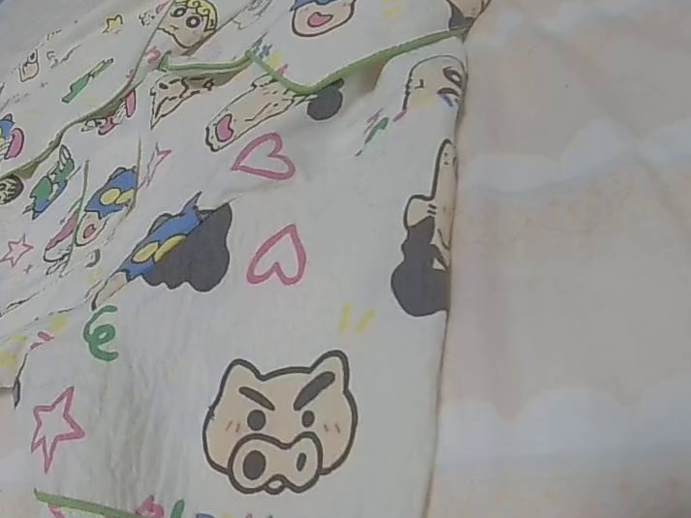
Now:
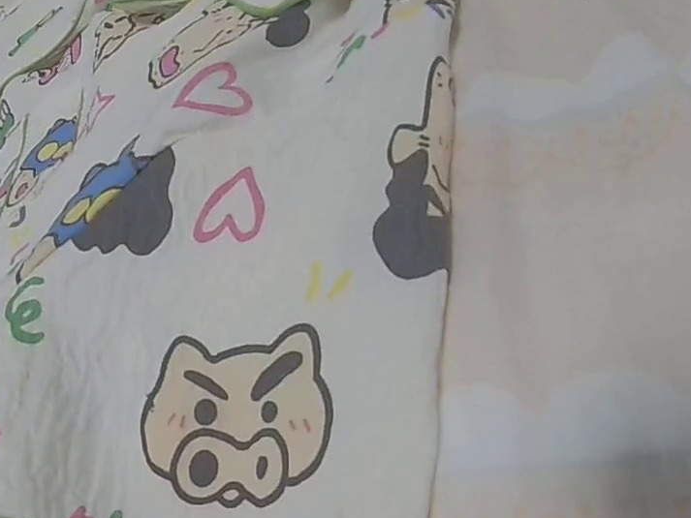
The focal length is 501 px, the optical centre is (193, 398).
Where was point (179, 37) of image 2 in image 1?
[232, 106]
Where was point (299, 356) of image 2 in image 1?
[332, 375]
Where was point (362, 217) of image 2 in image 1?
[383, 268]
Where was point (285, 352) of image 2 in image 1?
[321, 372]
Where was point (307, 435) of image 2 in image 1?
[338, 436]
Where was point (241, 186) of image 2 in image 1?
[287, 239]
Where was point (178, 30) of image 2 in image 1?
[230, 100]
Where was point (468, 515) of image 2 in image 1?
[459, 496]
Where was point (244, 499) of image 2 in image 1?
[286, 487]
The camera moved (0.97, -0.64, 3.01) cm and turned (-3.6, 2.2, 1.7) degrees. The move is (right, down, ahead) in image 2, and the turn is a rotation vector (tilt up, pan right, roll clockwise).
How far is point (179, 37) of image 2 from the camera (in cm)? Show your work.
In image 1: (232, 106)
Lens distortion: too large to triangulate
Depth by eye ≈ 15.5 cm
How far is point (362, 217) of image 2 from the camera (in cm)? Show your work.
In image 1: (383, 268)
Lens distortion: too large to triangulate
Depth by eye ≈ 10.2 cm
